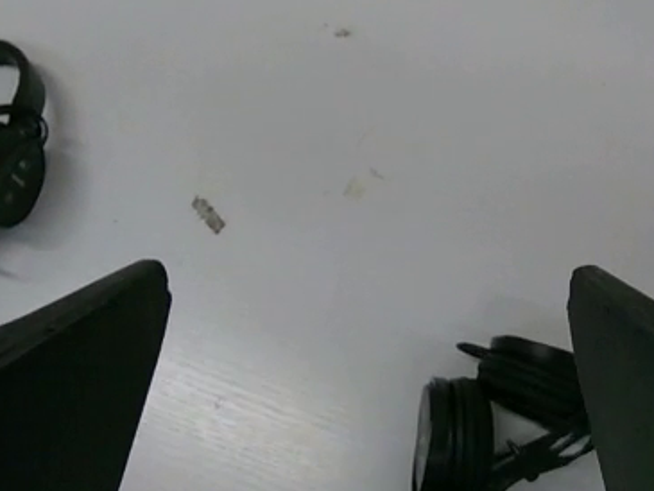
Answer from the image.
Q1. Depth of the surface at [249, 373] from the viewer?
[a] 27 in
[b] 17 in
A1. b

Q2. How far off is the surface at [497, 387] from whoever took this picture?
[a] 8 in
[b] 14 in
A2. b

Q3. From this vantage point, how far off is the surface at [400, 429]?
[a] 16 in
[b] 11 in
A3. a

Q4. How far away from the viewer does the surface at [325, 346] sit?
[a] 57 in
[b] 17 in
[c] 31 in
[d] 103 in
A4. b

